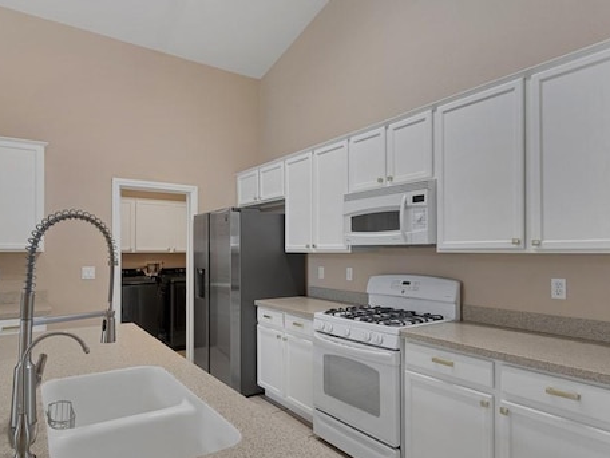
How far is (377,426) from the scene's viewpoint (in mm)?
2334

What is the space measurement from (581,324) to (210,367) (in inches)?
126

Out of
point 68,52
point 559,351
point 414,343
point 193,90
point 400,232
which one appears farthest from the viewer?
point 193,90

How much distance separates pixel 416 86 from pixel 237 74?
256cm

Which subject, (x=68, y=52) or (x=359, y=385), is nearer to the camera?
(x=359, y=385)

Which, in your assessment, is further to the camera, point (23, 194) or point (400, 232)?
point (23, 194)

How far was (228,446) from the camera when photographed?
0.98 metres

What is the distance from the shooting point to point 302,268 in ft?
13.2

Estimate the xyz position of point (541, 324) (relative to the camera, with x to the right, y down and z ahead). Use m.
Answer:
(1.31, 0.54, 2.26)

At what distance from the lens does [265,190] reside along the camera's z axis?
4085 mm

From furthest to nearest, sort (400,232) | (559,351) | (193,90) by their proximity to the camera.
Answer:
(193,90) > (400,232) > (559,351)

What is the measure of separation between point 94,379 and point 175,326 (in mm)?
3843

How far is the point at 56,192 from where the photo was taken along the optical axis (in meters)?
3.55

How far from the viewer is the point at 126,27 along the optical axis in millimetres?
3843

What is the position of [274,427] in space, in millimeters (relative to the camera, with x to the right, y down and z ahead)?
(-82, 529, 1022)

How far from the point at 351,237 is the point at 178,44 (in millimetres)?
2889

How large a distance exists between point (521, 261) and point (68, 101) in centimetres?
400

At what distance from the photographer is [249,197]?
14.4 feet

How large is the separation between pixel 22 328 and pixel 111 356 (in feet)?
2.70

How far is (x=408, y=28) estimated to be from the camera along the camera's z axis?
317 cm

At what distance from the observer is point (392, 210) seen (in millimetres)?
2715

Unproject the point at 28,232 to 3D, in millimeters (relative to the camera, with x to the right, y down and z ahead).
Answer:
(-2308, 29, 3138)

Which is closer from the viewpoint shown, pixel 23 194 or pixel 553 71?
pixel 553 71
